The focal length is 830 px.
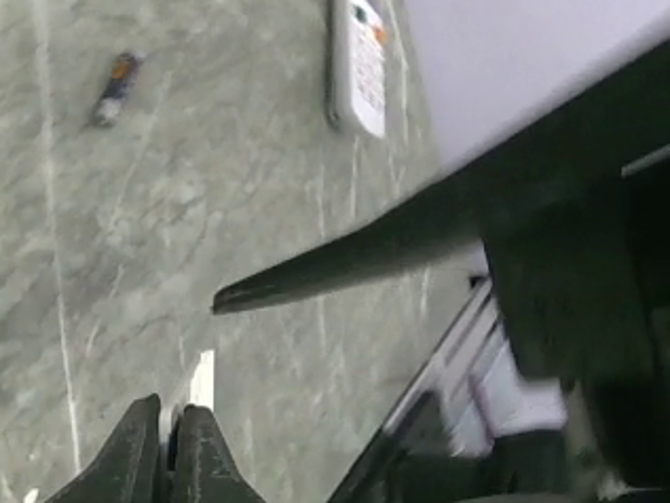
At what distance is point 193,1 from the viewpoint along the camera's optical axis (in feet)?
1.412

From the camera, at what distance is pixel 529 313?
19.1cm

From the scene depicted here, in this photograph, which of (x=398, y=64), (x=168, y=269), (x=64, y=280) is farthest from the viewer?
(x=398, y=64)

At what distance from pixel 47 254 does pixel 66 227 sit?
0.017m

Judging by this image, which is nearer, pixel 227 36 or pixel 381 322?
pixel 227 36

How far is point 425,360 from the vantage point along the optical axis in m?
0.656

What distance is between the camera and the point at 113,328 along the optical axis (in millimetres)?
347

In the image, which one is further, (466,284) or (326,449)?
(466,284)

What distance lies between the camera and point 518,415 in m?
0.822

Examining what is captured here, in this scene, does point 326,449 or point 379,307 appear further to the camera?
point 379,307

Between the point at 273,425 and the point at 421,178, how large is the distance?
11.90 inches

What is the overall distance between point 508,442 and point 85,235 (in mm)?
310

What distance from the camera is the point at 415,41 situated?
0.719 m

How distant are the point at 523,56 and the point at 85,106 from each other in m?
0.459

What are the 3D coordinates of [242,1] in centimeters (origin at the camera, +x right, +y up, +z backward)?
(-5.3, 13.9, -47.3)

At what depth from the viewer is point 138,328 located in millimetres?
361

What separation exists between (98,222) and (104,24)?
0.298 ft

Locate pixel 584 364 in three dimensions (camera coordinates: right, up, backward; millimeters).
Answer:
(54, -25, -189)

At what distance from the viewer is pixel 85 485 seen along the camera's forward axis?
0.099 metres

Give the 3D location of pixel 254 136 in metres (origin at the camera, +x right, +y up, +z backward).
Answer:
(-0.046, 0.064, -0.468)

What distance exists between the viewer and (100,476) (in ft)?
0.337

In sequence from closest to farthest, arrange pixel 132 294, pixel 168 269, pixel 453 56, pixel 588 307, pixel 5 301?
pixel 588 307 → pixel 5 301 → pixel 132 294 → pixel 168 269 → pixel 453 56

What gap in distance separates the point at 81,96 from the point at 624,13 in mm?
478
